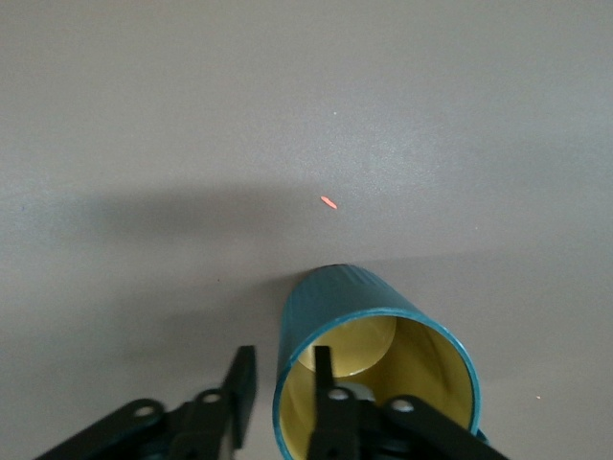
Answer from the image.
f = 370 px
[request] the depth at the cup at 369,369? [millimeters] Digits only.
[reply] 238
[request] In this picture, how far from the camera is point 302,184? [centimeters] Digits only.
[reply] 22.5
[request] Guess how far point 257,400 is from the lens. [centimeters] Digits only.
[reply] 23.9
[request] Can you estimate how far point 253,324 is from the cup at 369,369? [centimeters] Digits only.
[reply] 8.0
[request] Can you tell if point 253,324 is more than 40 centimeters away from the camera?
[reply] No.
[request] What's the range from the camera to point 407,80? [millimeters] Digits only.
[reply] 223
